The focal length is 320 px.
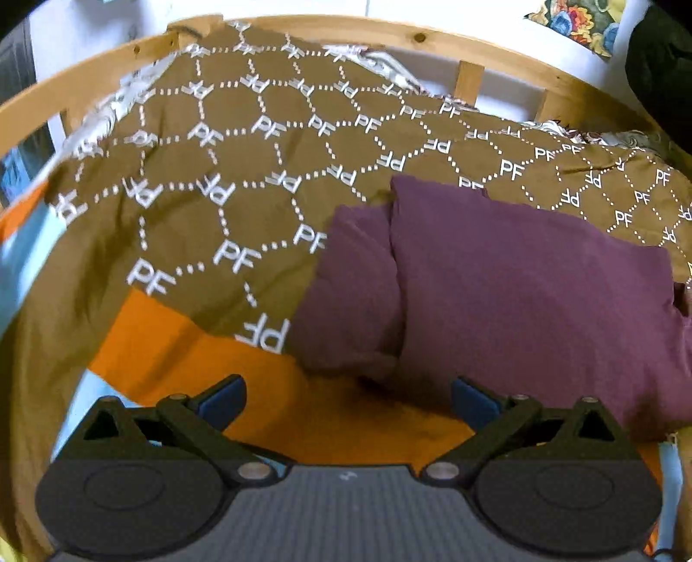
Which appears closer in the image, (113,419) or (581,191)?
(113,419)

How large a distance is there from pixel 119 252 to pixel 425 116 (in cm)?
42.2

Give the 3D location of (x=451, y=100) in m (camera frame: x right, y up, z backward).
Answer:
(0.184, 0.360, -0.475)

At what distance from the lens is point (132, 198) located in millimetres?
195

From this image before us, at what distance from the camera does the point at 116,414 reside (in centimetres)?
7.2

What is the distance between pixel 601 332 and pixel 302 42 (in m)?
0.540

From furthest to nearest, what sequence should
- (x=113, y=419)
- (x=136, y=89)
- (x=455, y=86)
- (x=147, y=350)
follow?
(x=455, y=86) → (x=136, y=89) → (x=147, y=350) → (x=113, y=419)

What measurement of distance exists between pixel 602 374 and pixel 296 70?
1.627 ft

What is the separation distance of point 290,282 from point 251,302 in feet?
0.117

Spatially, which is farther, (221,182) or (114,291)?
(221,182)

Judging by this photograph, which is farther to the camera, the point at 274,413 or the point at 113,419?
the point at 274,413

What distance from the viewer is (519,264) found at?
0.900 feet

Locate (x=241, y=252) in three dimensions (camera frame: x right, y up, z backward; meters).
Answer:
(-0.088, 0.040, -0.251)

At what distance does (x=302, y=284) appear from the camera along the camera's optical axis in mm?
253

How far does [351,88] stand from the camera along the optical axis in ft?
1.304

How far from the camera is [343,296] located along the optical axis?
24.0 centimetres

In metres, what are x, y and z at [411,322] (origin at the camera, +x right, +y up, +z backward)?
(0.045, -0.015, -0.232)

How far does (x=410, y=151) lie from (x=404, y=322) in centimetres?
25.5

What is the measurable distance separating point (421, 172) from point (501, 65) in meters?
0.356

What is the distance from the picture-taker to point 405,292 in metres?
0.247

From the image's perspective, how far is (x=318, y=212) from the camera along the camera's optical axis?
0.307 m

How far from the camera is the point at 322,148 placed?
34.8 cm

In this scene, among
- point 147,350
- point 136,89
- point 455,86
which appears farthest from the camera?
point 455,86
